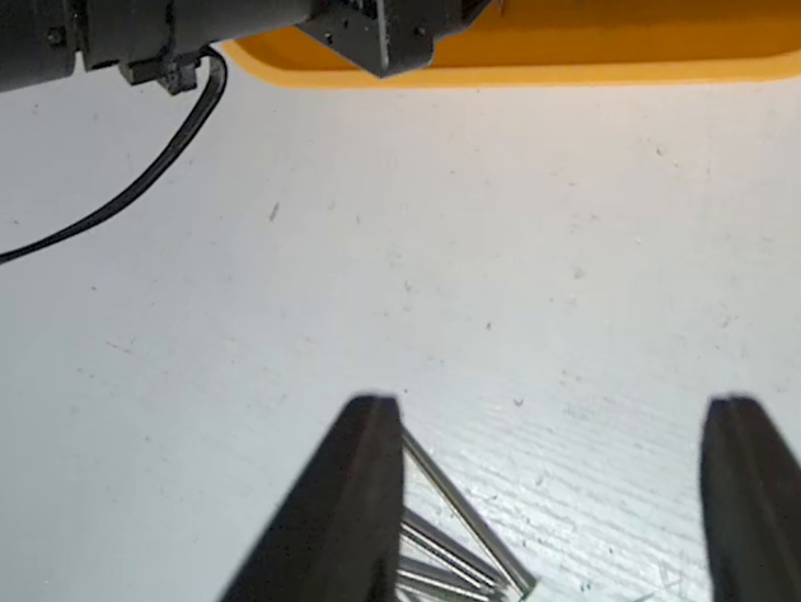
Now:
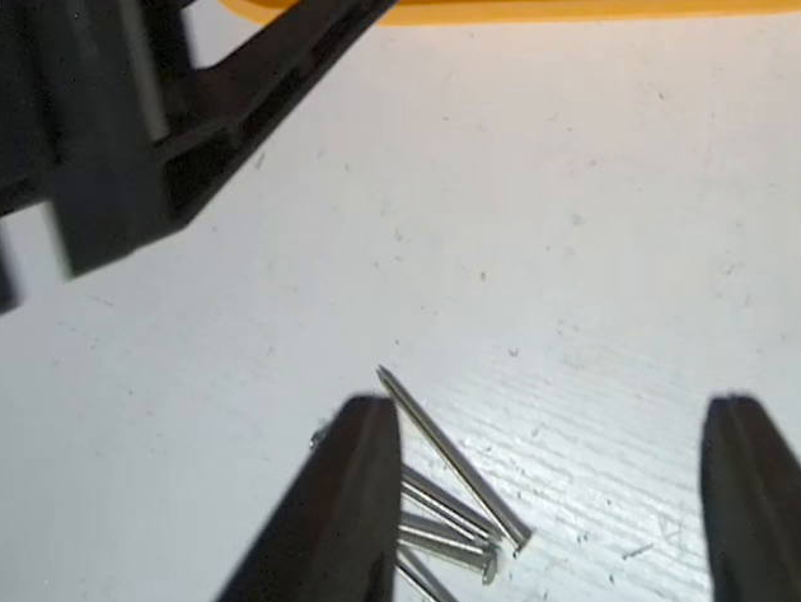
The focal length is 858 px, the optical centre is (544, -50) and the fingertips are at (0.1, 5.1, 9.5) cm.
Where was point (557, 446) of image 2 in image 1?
[560, 495]
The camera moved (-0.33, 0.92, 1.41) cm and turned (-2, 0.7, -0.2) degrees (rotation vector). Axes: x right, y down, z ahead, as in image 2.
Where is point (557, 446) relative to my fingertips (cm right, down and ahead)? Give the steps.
Match in image 1: (560, 495)
Lens distortion: small
With the camera's turn undone = (560, 495) rotated by (2, -0.7, 0.2) degrees = (547, 454)
Shift in x = 547 - 557 = -10 px
Pixels from centre = 547 - 544 = 3 px
Depth = (focal length * move right - pixels from centre * move ahead) / shift = (858 * (-0.33) - 3 * 1.41) / (-10) = (-283.14 - 4.23) / (-10) = -287.37 / (-10) = 28.7 cm
Right of the camera: about 0.4 cm
Down from the camera: about 15.5 cm
Offset = (right, down, depth) - fingertips = (0.4, 15.5, 28.7) - (0.1, 5.1, 9.5) = (0.3, 10.4, 19.2) cm
Between the fingers? no
